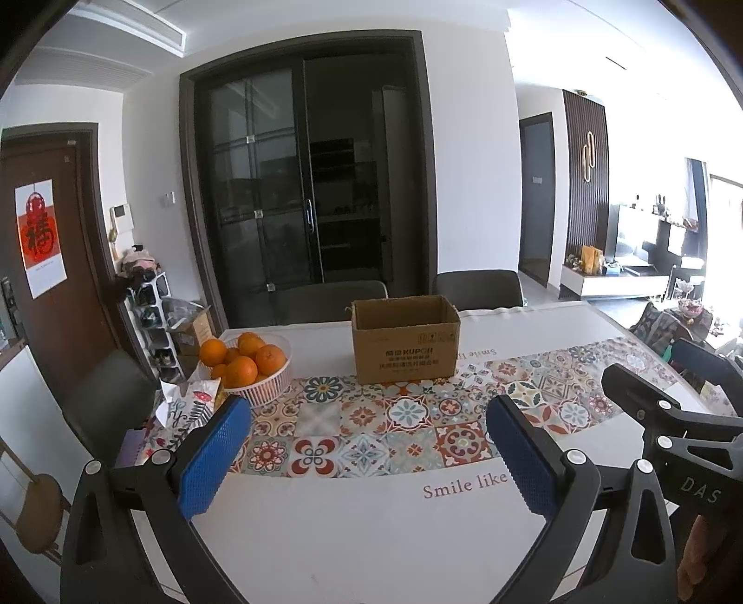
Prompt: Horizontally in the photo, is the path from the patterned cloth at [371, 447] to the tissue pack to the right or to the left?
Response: left

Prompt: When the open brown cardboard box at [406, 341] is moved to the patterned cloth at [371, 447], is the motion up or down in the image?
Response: down

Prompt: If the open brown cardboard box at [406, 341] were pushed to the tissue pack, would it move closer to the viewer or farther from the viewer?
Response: closer

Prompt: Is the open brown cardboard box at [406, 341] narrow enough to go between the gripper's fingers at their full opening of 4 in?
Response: no

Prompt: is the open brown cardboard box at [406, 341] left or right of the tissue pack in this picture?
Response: right

